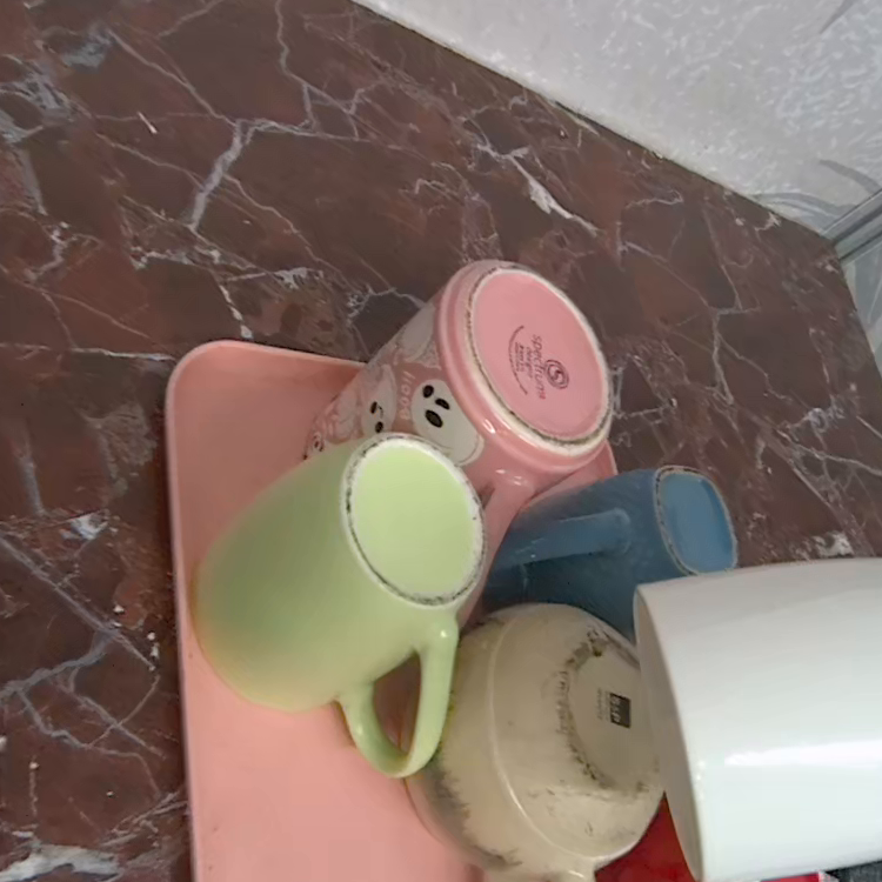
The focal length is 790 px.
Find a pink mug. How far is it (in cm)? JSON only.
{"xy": [489, 378], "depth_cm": 28.4}
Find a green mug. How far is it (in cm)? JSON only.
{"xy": [341, 573], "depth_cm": 25.0}
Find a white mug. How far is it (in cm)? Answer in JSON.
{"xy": [866, 701], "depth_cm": 20.2}
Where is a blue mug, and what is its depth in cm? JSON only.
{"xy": [639, 529], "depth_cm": 33.4}
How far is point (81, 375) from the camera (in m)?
0.33
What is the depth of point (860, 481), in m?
0.68
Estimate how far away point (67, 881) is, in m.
0.26
